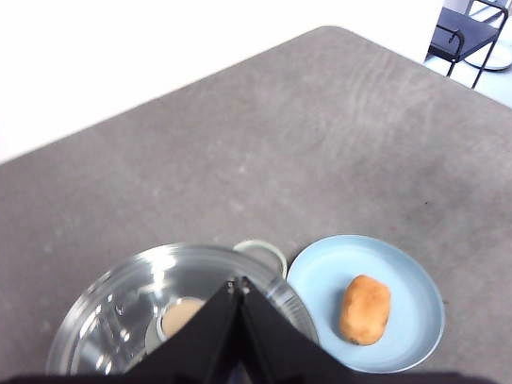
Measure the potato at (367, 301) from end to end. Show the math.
Real size ≈ 8.4 cm
Edge pixels: (357, 343), (373, 278)
Size in pixels = √((373 − 357)² + (343 − 278)²) = 67 px
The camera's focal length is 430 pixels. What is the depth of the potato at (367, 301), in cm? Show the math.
Distance = focal length × real size / size in pixels = 430 × 8.4 / 67 = 53.9 cm
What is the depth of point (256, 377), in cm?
9.5
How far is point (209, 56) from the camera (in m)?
0.949
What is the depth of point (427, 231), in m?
0.664
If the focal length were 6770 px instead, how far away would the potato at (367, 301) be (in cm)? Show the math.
Distance = focal length × real size / size in pixels = 6770 × 8.4 / 67 = 848.8 cm
